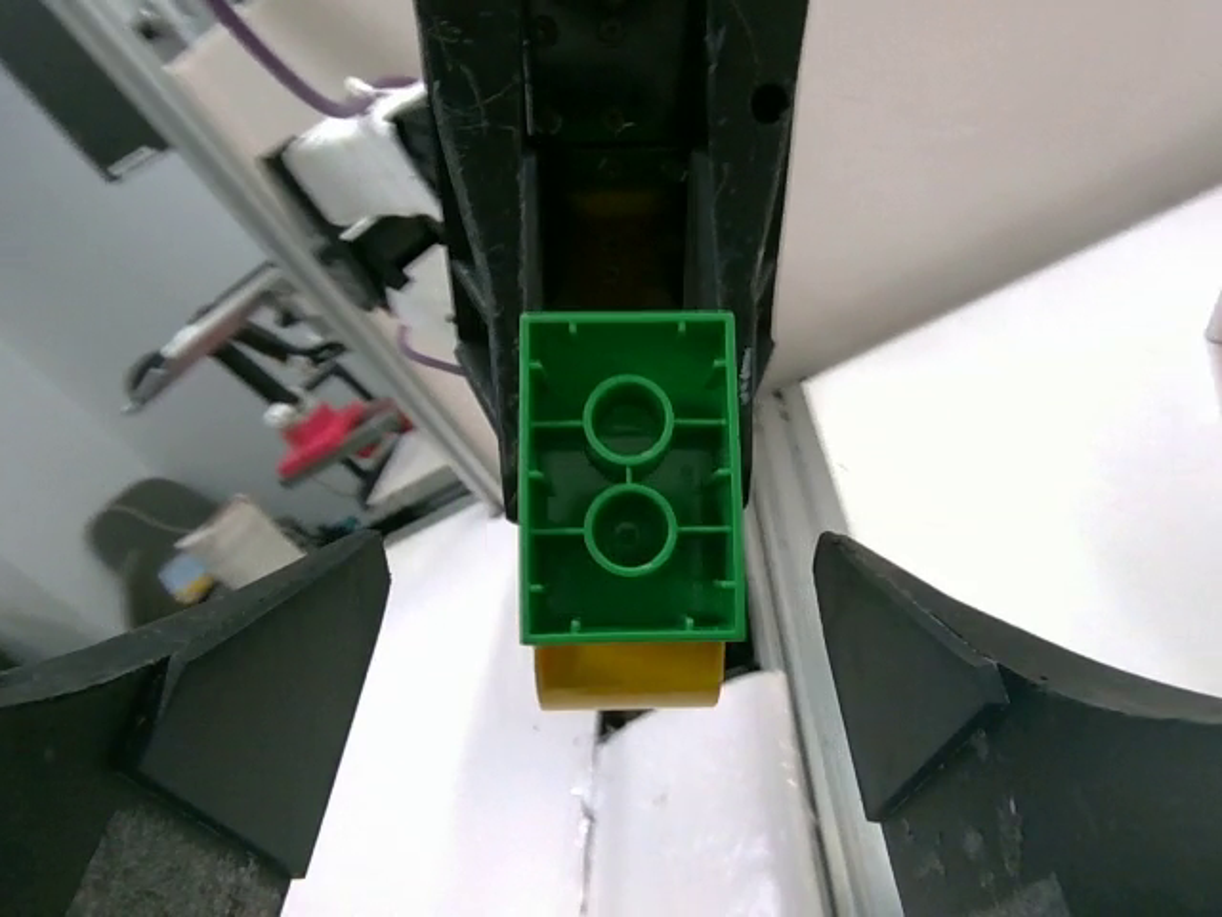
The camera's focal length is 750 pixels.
Estimate the physical length of the green brick @ <631, 463> from the picture. A rough figure will do. Tell me briefly.
Answer: It comes to about 2 inches.
Tell me how far into the scene the green brick @ <631, 463> sits, measured from the camera. A rough figure will do. Tell me briefly.
Answer: Around 4 inches.
Does the green brick @ <631, 463> measure less than 1.7 inches from side to side? Yes or no?
Answer: yes
